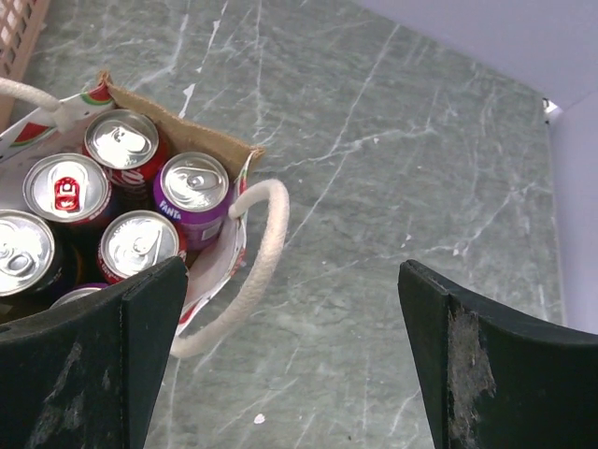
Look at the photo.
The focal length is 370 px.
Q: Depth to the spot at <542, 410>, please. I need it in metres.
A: 0.064 m
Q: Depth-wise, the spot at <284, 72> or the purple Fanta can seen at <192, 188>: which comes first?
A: the purple Fanta can seen at <192, 188>
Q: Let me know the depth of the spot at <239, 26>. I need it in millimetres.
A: 516 mm
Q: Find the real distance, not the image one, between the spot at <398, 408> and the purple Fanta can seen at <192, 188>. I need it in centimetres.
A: 33.3 cm
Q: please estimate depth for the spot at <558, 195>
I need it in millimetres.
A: 642 mm
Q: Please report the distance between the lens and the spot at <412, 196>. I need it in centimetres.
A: 52.2 cm
